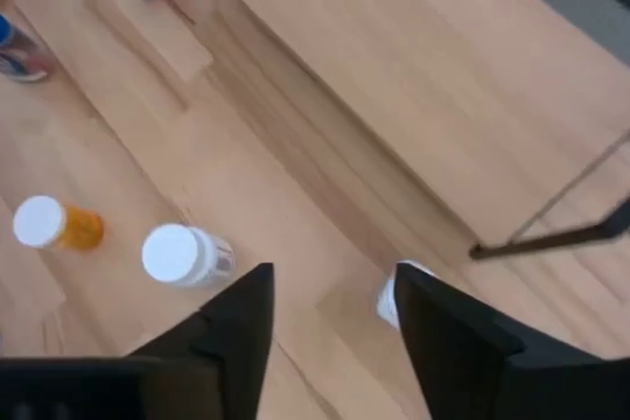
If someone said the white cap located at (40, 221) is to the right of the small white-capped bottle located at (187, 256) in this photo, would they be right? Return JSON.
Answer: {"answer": "no"}
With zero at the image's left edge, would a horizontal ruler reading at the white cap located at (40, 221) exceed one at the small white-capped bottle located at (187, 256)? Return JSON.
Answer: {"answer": "no"}
